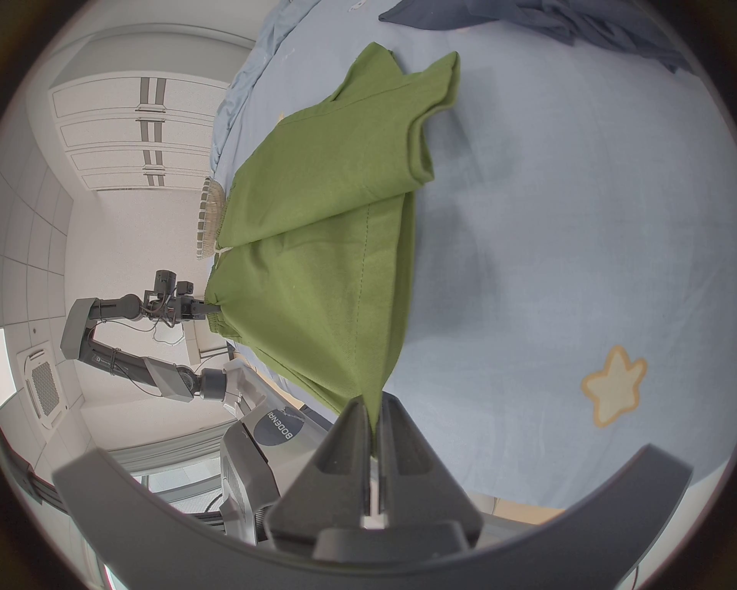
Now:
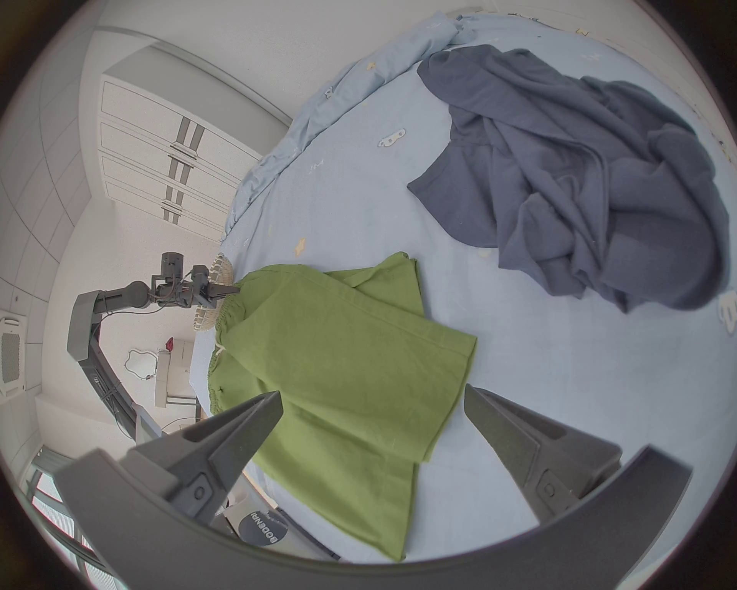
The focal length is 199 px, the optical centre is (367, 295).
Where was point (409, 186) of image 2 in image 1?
[381, 17]
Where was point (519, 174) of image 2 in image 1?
out of view
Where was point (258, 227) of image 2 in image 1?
[239, 138]
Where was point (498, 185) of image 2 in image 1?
out of view
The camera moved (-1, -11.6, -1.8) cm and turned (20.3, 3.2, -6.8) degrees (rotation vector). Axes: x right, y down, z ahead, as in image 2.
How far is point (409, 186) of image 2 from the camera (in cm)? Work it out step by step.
Same point in image 1: (381, 17)
Lens distortion: too large to triangulate
Estimated depth ≈ 20.4 cm
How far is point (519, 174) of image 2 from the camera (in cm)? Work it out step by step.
Same point in image 1: out of view, so can't triangulate
Estimated depth ≈ 11.1 cm
